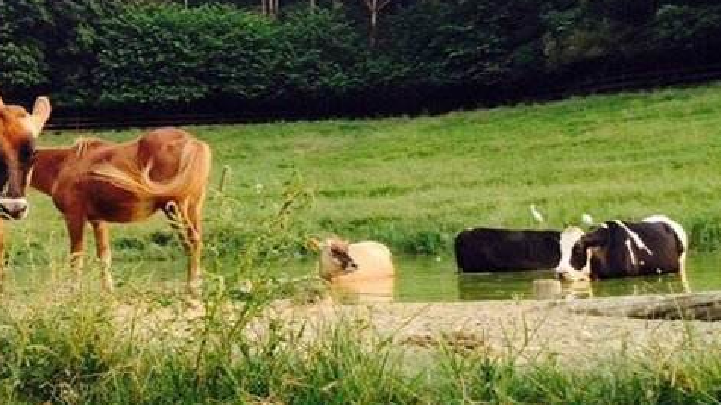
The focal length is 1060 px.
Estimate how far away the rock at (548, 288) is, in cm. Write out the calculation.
Edge pixels: (531, 289), (562, 288)
True size: about 24.5 cm
Size in pixels = sqrt((562 - 531)^2 + (289 - 288)^2) = 31 px
Distance from the camera = focal length * true size / size in pixels = 1060 * 24.5 / 31 = 837.7 cm
